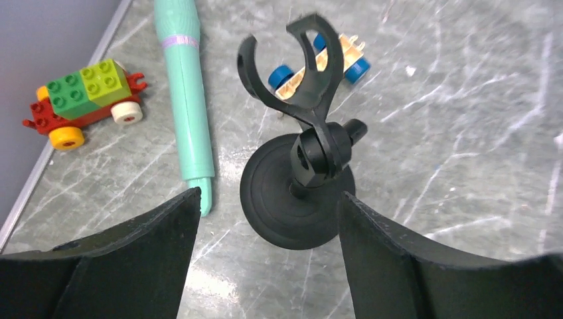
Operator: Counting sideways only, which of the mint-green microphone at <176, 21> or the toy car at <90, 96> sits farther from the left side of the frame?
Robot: The mint-green microphone
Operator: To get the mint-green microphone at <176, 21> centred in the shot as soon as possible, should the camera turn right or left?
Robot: Left
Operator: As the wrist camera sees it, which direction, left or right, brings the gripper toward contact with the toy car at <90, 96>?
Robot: Left
